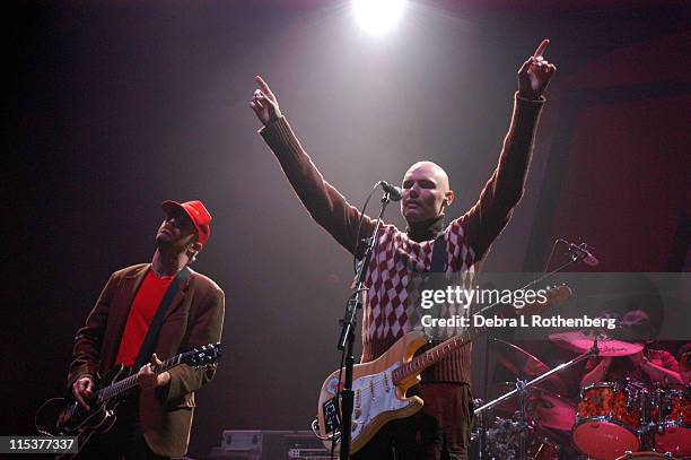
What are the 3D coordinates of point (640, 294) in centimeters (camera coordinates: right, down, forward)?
(212, 46, 489)

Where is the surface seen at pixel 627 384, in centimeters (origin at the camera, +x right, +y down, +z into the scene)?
(194, 107, 470)

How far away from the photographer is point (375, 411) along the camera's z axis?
10.00 ft

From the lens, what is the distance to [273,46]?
5598 mm

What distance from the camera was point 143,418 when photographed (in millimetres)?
3855

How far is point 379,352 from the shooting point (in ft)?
10.5

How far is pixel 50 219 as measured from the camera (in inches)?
209

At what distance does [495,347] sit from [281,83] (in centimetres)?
268

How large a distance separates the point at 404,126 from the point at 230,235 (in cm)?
160

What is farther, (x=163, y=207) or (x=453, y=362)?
(x=163, y=207)

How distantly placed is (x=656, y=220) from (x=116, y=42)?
175 inches

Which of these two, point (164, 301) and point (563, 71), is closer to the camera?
point (164, 301)

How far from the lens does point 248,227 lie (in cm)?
526

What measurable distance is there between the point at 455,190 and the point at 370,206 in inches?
25.5

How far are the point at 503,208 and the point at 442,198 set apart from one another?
1.44 ft

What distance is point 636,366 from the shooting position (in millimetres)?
4984

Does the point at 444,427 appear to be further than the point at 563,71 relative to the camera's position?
No

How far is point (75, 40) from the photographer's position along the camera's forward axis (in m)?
5.62

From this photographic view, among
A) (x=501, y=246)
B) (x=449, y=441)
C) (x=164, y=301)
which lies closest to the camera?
(x=449, y=441)

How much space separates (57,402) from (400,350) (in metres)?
2.79

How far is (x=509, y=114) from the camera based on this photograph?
16.9 ft

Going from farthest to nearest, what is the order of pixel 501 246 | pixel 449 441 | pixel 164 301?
pixel 501 246 > pixel 164 301 > pixel 449 441

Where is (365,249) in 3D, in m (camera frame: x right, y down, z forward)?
(0.10, 0.10, 3.42)
